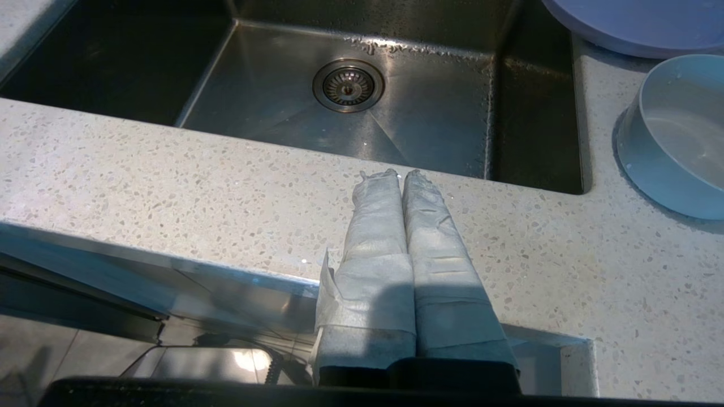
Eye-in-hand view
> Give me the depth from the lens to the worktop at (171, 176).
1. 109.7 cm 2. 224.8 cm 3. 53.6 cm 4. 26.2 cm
4. 26.2 cm
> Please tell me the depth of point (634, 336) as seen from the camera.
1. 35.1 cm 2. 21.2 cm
2. 21.2 cm
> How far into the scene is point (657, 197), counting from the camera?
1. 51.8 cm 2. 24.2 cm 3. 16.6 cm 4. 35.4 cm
2. 24.2 cm
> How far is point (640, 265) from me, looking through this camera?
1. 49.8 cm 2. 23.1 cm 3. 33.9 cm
2. 23.1 cm
